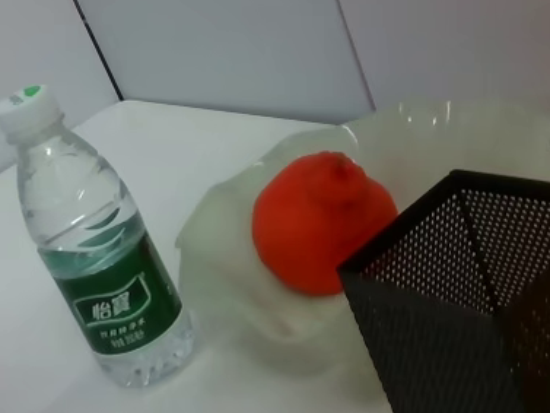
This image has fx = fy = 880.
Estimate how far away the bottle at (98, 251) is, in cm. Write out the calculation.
True size ≈ 17.7 cm
Edge pixels: (19, 92), (161, 377)
Size in the image = √((161 − 19)² + (377 − 92)²) = 318 px
Distance = focal length × true size / size in the image = 880 × 17.7 / 318 = 49.0 cm
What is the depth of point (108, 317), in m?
0.480
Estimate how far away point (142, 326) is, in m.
0.484
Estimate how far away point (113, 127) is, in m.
0.956
